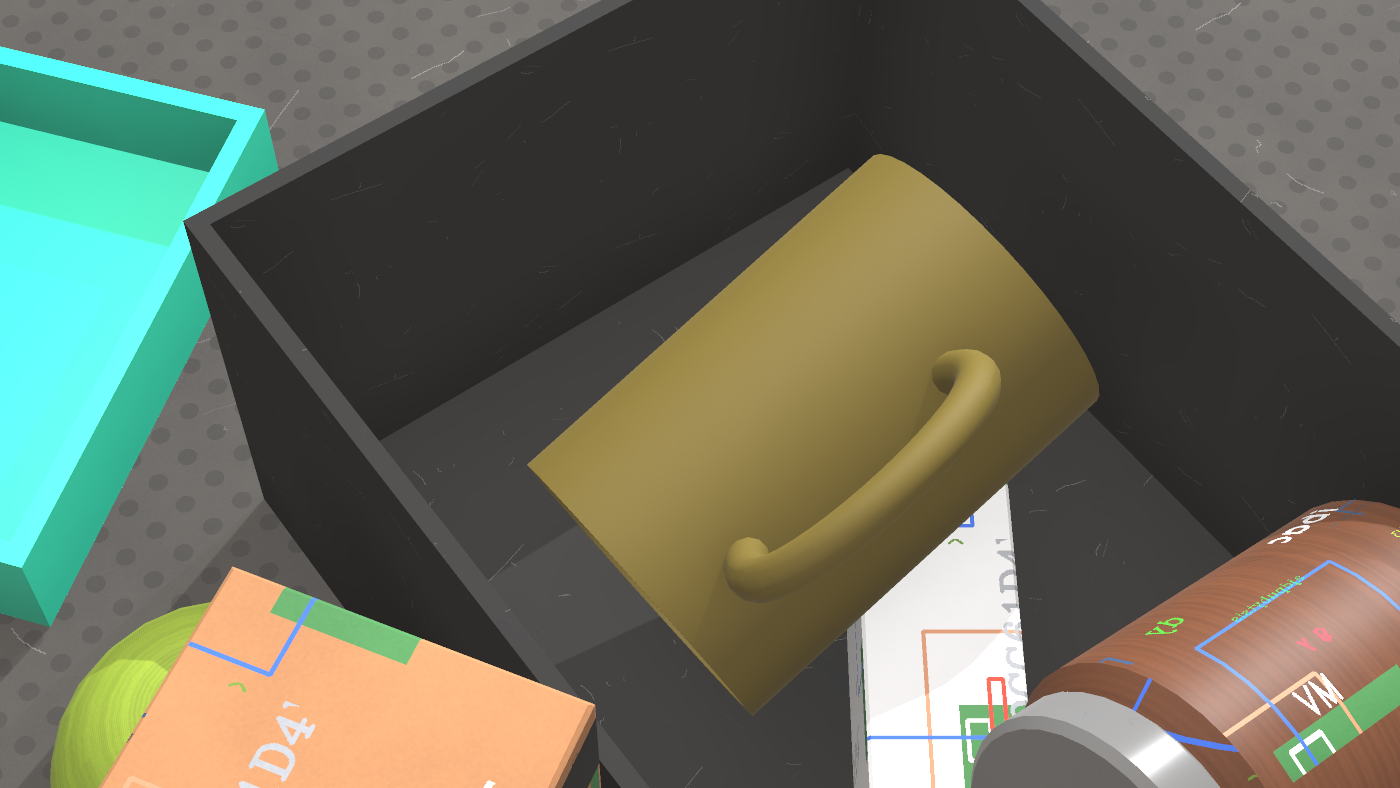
Query: Farther one, the mug @ (820, 426) or the spot at pixel (1122, 68)? Answer in JSON.
Result: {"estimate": "spot at pixel (1122, 68)"}
Query: Farther one, the spot at pixel (930, 334) or the spot at pixel (446, 673)? Answer in JSON.
Result: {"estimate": "spot at pixel (930, 334)"}
Query: Farther one, the spot at pixel (887, 186) or the spot at pixel (1375, 295)? Answer in JSON.
Result: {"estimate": "spot at pixel (1375, 295)"}
Query: Can you tell how far the spot at pixel (7, 718) is from the camera? Give it in m. Answer in JSON.
Result: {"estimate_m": 0.578}
Query: Give the depth of the spot at pixel (846, 752) relative to the camera. Give it in m. Answer in JSON.
Result: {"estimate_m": 0.571}
Query: I want to know how far the mug @ (820, 426) is from the spot at pixel (887, 186). Give it in m. Answer in JSON.
Result: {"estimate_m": 0.060}
Query: In the actual world, the spot at pixel (1122, 68) is how far from the spot at pixel (446, 673)? Give it in m. Answer in JSON.
Result: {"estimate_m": 0.412}
